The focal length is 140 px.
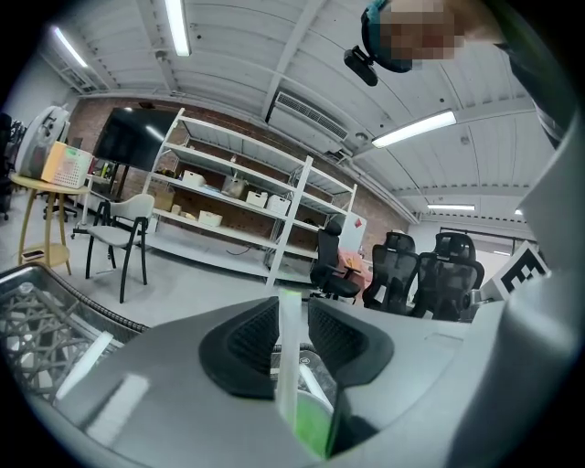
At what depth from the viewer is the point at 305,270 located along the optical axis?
9.198ft

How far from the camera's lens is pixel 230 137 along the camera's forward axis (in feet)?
5.33

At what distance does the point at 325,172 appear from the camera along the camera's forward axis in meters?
2.80

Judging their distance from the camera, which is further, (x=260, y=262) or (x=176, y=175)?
(x=260, y=262)

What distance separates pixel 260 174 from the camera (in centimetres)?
171.6

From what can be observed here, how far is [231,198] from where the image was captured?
163.4 centimetres

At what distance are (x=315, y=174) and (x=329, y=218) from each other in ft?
3.38

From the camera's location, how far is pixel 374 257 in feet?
4.32

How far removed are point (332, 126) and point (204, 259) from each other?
278.1 centimetres

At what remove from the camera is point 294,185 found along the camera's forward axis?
249.0cm

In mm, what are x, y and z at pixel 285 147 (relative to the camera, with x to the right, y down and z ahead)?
(-114, -1615, 2435)

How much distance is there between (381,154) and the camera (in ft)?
7.69

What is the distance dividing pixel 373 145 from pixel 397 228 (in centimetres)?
319.9

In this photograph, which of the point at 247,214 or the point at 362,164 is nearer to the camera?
the point at 247,214

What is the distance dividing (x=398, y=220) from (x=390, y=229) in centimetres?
55.1

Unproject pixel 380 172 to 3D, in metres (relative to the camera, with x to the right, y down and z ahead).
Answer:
(2.217, -1.464, 2.944)

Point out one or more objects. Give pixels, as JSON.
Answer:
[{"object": "green cup", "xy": [313, 428]}, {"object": "straw", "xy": [288, 356]}]

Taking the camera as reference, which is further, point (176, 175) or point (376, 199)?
point (376, 199)
